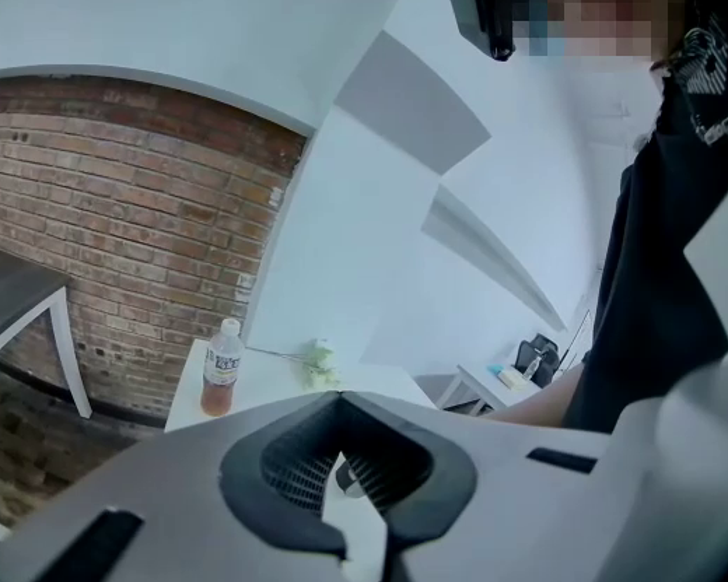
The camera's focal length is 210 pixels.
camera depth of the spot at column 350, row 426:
91 millimetres
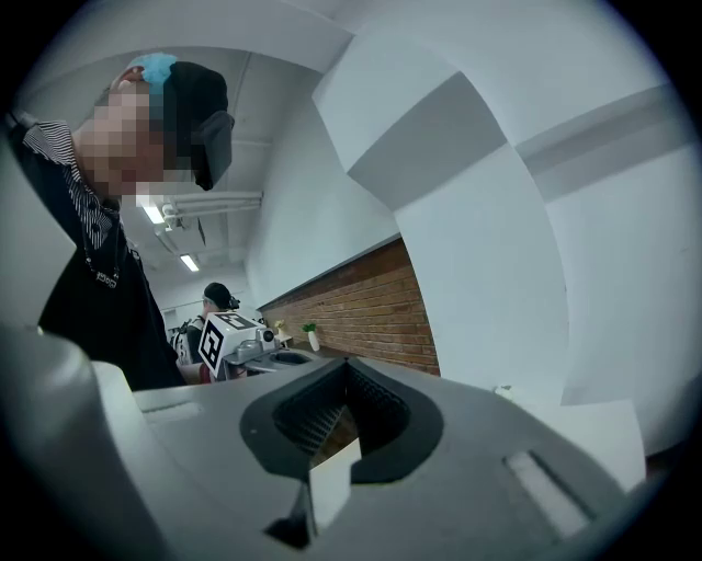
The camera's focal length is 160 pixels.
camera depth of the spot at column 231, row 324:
200 millimetres
